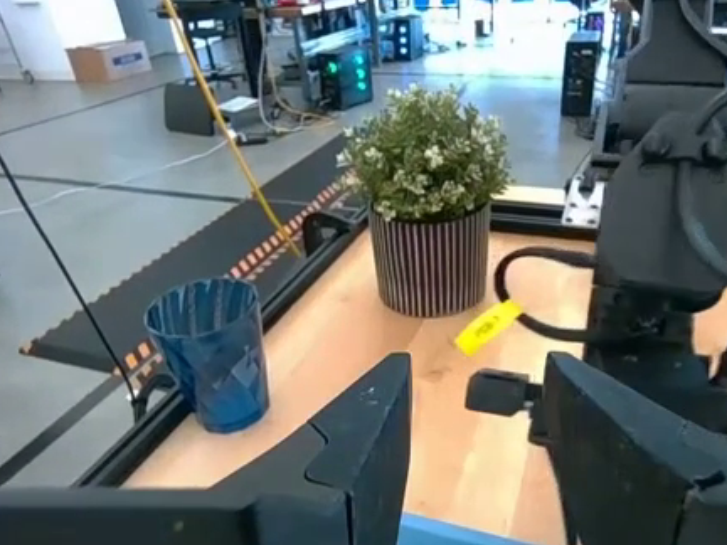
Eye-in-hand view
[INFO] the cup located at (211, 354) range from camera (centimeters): 44
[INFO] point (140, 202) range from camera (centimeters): 319
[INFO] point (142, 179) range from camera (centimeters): 352
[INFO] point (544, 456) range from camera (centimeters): 42
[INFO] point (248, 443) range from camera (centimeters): 47
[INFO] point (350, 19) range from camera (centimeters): 470
